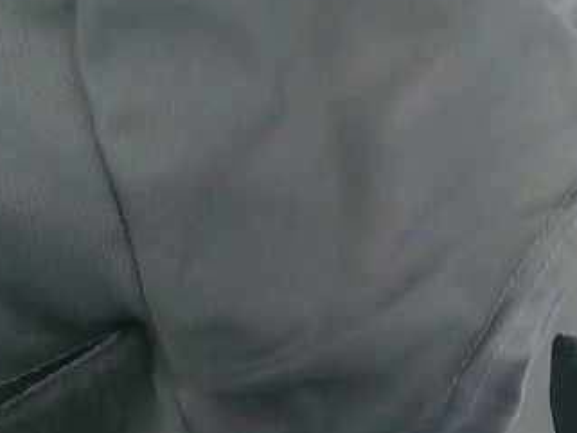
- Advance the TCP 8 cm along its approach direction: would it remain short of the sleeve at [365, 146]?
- no
